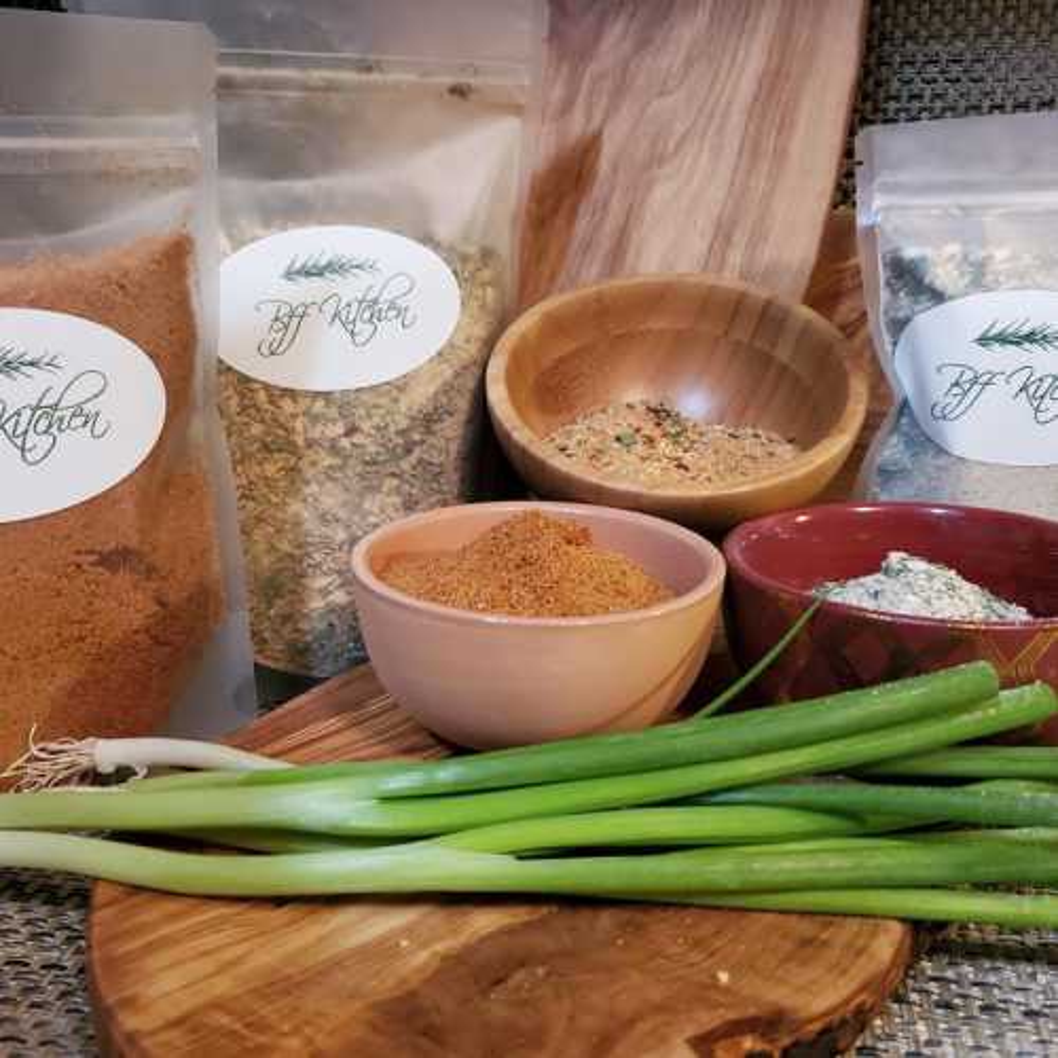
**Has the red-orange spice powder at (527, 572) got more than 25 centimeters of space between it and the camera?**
yes

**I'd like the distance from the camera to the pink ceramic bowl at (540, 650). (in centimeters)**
roughly 51.7 centimeters

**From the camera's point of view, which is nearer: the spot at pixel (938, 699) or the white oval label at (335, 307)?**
the spot at pixel (938, 699)

